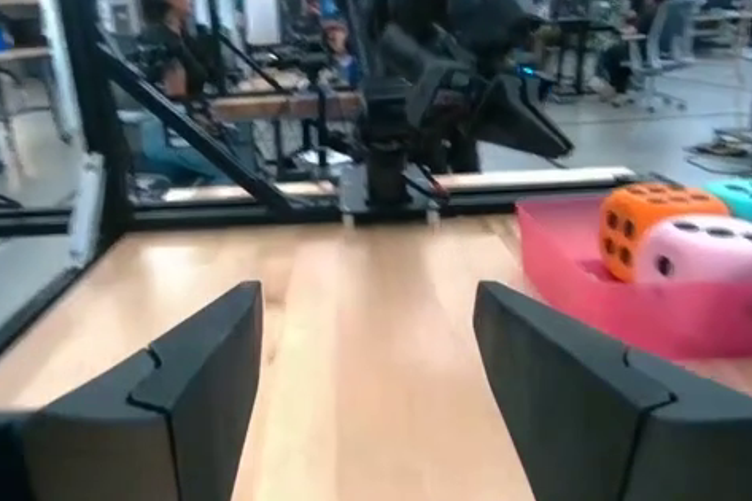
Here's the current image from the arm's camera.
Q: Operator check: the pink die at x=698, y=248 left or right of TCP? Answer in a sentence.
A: The lateral correction needed for the pink die at x=698, y=248 is to the right.
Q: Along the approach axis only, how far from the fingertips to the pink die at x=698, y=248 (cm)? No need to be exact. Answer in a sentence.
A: Depth-wise, along the approach, the pink die at x=698, y=248 lies in front of the fingers by 24 cm.
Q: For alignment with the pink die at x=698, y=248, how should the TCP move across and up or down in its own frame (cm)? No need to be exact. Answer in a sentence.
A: Move the gripper 25 cm to the right and 10 cm down.
